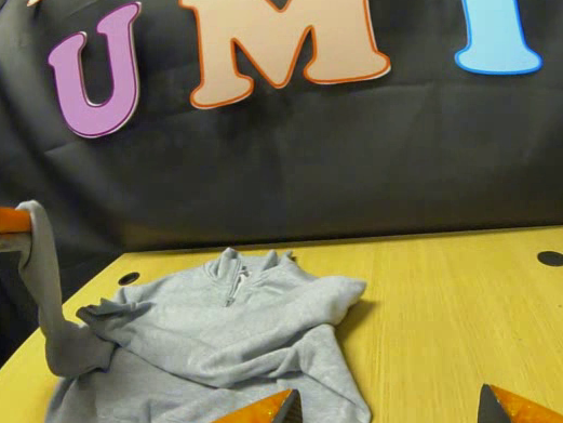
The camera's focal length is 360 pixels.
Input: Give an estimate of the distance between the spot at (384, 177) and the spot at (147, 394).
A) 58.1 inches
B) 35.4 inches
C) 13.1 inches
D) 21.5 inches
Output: D)
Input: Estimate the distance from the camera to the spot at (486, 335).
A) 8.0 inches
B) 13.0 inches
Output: B)
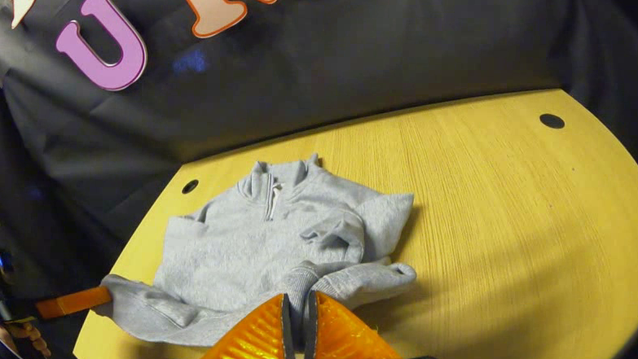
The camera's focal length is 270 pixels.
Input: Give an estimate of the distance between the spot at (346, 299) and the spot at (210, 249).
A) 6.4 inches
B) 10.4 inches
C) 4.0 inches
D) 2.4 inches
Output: B)
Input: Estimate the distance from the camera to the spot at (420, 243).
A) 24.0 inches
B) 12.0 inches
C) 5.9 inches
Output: B)
